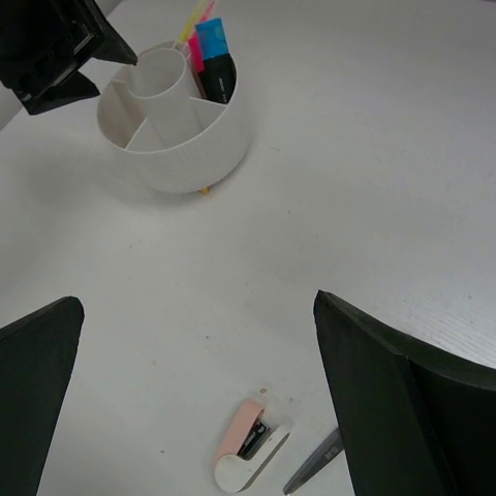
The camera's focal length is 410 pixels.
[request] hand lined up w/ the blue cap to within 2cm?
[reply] no
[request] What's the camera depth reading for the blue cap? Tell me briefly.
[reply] About 38.2cm.
